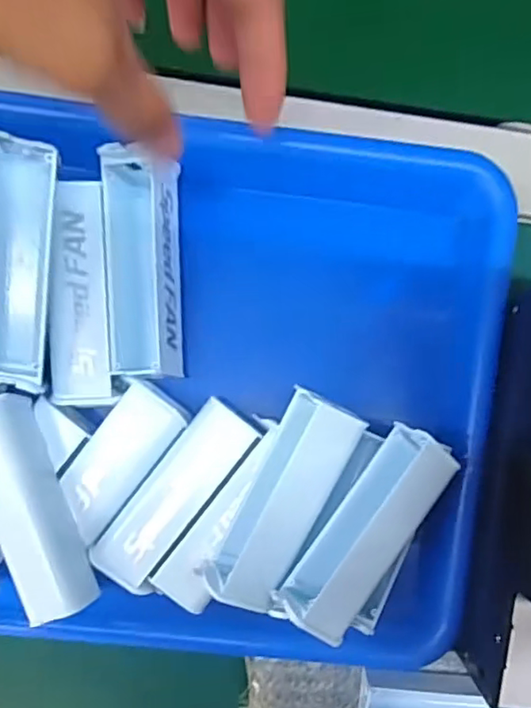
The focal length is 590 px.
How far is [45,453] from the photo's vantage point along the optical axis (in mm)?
293

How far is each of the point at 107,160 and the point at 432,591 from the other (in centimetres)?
25.6

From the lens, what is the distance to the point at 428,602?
27.9 centimetres

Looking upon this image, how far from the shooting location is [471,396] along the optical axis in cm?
28.9

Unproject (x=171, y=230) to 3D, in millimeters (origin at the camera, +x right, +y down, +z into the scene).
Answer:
(-42, -51, 309)

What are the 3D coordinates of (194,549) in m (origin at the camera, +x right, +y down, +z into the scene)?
(-0.034, 0.099, 0.283)

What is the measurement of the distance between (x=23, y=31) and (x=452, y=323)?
20.7cm

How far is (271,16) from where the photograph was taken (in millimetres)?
237

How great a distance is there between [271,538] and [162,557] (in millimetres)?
63

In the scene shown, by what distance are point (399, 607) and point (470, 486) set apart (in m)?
0.075

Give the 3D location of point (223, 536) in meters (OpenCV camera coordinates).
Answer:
(-0.020, 0.091, 0.278)

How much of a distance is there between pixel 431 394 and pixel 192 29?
0.186 m

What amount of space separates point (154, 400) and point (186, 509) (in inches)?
2.16

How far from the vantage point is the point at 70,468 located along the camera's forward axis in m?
0.293

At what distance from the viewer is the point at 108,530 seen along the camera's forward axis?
0.289 metres

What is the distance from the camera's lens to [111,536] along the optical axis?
0.287 m

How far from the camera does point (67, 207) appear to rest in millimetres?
305

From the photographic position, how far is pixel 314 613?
0.238 m
